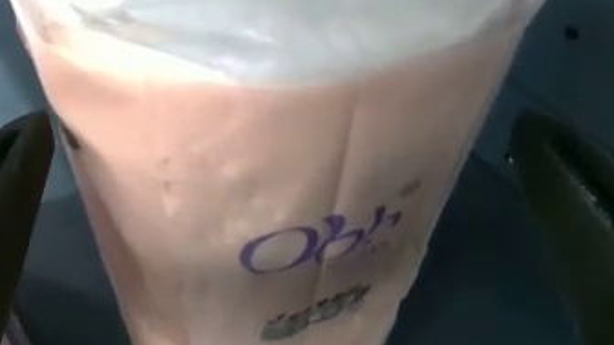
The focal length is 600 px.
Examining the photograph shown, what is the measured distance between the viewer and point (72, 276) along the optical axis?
248 millimetres

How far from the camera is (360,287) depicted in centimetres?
12.2

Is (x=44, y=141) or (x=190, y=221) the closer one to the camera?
(x=190, y=221)

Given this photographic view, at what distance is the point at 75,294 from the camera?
0.801 ft

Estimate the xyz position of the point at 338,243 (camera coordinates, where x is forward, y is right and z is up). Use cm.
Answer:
(10.3, 0.5, -1.2)

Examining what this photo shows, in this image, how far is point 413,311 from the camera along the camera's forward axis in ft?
0.833

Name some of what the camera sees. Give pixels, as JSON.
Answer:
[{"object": "pink pack", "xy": [280, 168]}]

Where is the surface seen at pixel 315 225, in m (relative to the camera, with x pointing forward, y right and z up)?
(0.097, 0.001, -0.008)

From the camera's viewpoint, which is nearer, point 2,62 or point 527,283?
point 527,283

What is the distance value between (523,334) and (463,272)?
3.2 centimetres

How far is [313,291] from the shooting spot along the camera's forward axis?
0.372 feet

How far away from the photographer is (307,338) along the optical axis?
0.430ft

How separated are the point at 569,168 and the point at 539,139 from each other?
10mm

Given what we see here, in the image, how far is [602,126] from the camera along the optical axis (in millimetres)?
245

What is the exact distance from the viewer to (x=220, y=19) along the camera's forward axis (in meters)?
0.072

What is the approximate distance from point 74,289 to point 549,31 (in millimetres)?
218

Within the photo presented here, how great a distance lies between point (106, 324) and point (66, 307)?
20 mm

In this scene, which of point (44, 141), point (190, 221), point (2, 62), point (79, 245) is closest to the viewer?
point (190, 221)
